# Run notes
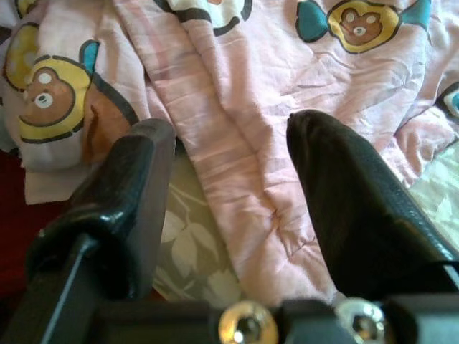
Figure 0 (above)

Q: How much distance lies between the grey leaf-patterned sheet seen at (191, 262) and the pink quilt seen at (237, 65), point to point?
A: 18.8 centimeters.
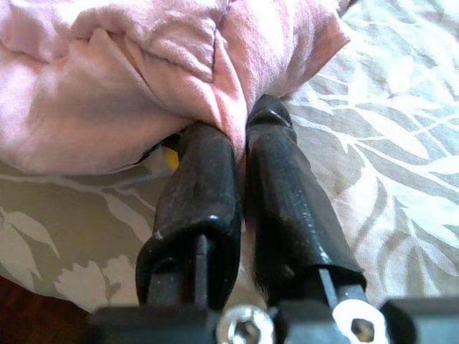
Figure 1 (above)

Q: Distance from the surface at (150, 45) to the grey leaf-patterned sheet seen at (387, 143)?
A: 12.7 centimeters.
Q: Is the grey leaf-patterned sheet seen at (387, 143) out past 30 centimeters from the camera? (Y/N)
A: N.
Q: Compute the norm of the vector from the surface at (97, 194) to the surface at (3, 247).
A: 6.4 centimeters.
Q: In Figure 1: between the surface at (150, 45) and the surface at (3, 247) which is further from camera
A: The surface at (3, 247).
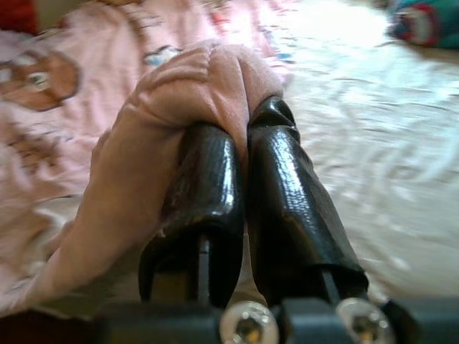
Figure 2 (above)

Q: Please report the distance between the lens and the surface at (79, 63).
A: 56.8 centimeters.
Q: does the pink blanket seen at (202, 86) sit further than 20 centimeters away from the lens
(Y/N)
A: N.
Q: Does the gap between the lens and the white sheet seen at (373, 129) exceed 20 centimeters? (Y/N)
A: Y.
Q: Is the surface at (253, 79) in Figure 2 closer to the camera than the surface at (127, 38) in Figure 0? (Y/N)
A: Y.
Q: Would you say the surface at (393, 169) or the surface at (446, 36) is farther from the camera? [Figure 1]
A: The surface at (446, 36).
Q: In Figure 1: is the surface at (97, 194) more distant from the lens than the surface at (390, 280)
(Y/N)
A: Y.
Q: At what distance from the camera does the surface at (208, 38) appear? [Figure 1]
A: 7.8 centimeters.
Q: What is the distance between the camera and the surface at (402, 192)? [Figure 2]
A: 46.3 centimeters.
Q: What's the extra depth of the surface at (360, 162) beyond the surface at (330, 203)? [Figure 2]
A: 43.8 centimeters.
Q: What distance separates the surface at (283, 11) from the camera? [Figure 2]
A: 99.4 centimeters.
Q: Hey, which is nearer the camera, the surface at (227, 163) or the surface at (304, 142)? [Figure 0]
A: The surface at (304, 142).
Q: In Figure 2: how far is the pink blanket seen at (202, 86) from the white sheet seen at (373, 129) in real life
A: 58.3 centimeters.
